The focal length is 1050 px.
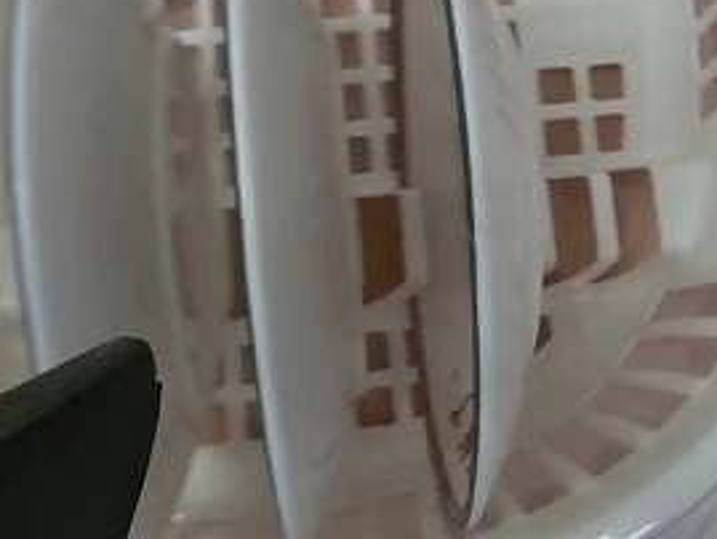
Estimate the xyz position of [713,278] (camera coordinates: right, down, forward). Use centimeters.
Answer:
(11.9, 0.3, 34.1)

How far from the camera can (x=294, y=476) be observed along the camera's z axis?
24.6 cm

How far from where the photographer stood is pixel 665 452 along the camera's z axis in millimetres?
269

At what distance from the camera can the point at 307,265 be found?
0.248 meters

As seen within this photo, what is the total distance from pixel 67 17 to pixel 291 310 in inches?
3.45

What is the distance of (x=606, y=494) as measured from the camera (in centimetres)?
27.0

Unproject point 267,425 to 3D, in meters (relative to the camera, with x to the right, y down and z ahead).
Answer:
(-0.019, 0.034, 0.235)

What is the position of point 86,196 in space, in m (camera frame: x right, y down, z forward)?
(-0.061, -0.017, 0.247)

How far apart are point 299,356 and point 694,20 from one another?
0.246m

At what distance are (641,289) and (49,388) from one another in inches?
11.99

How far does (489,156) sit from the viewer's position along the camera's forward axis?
0.736 ft

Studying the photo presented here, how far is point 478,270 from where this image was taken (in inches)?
8.75

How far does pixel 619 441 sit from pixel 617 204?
10.4 centimetres

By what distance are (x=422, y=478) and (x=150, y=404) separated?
252 millimetres

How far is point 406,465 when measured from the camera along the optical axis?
41.0 centimetres

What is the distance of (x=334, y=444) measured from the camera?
0.274 meters

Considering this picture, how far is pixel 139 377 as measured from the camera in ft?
0.491

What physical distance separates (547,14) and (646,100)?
55 millimetres
